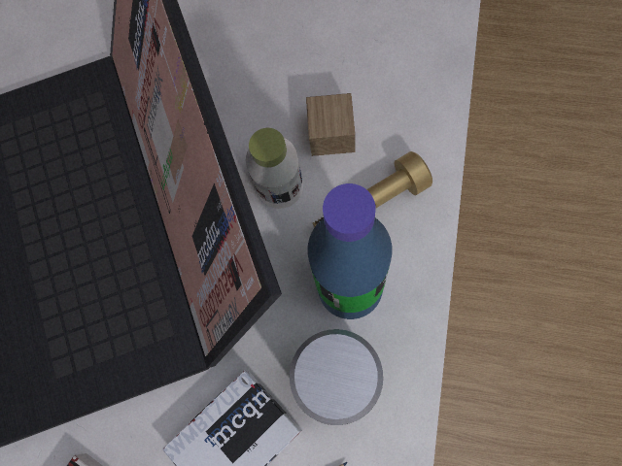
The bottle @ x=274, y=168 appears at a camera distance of 523 mm.
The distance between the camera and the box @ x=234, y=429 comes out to 520 mm.
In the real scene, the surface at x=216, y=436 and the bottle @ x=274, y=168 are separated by 228 mm, point to point.
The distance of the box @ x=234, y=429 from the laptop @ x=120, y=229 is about 216 mm.
